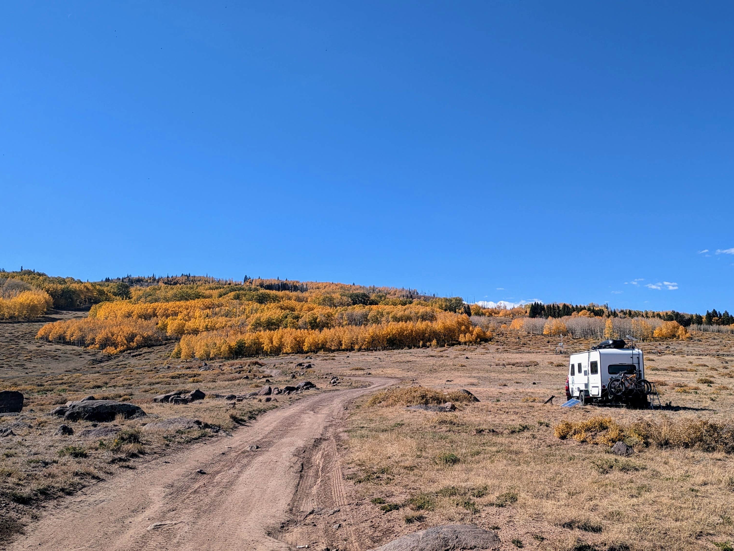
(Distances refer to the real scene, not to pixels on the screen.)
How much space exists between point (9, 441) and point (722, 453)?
84.7ft

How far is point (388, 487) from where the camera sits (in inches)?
517

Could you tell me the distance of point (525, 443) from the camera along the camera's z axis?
1803cm

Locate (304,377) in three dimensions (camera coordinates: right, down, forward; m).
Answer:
(-8.99, 15.14, 67.16)

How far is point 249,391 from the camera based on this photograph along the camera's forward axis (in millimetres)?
45632

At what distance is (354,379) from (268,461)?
48.4m

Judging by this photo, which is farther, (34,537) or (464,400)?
(464,400)

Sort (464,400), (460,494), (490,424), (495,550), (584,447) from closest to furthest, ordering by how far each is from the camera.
(495,550)
(460,494)
(584,447)
(490,424)
(464,400)

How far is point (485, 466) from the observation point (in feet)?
47.5

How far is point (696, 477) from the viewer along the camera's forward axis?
476 inches

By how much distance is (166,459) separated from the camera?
17.2 metres

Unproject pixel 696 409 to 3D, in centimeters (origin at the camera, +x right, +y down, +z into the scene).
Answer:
(1951, 801, 2554)

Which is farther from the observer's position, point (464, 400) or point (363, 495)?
point (464, 400)

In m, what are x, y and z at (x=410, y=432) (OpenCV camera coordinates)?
(2.07, 7.42, 21.11)

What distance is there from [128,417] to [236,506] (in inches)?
658

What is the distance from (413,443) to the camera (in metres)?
18.0

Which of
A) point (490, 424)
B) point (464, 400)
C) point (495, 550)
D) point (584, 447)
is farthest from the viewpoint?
point (464, 400)

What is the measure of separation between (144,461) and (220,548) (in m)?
8.75

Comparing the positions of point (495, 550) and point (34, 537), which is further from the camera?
point (34, 537)

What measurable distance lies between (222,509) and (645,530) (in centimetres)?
972

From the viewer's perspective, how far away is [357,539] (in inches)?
380

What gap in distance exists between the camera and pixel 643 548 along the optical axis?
25.6 feet

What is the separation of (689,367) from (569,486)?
2627 inches
